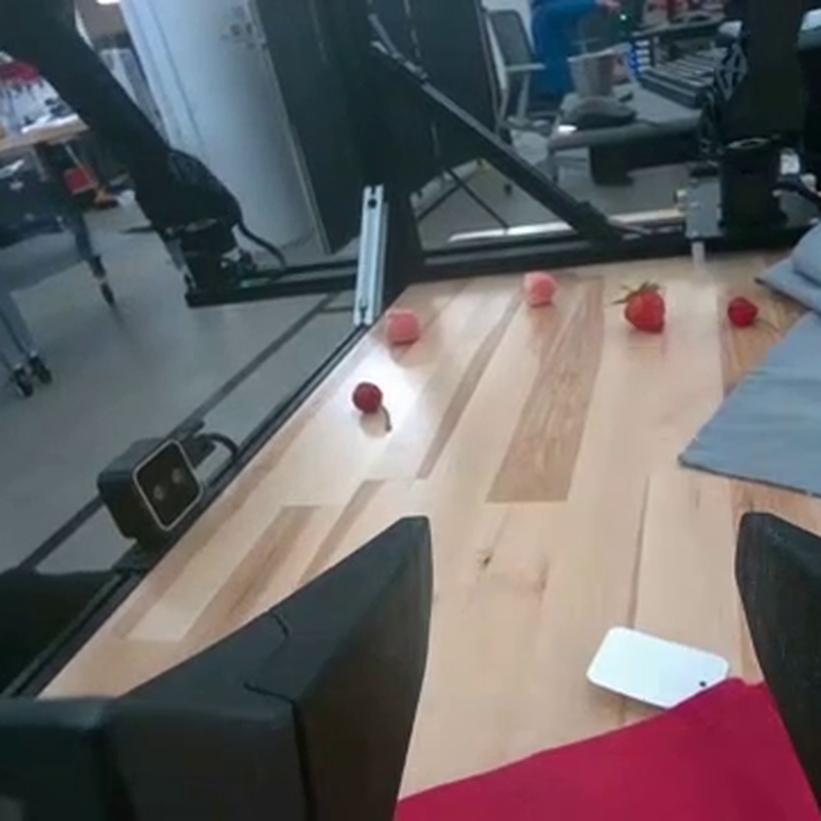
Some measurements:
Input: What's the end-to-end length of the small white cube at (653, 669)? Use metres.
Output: 0.046 m
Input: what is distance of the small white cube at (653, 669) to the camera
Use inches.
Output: 11.5 in
